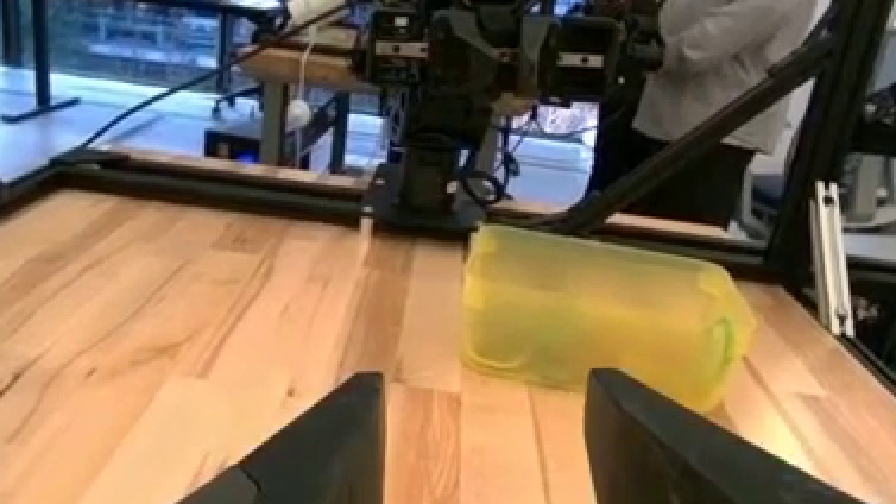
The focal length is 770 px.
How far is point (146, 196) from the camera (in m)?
0.764
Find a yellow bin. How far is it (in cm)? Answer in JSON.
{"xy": [578, 303], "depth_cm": 49.3}
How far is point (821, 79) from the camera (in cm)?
70.3
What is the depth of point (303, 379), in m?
0.478
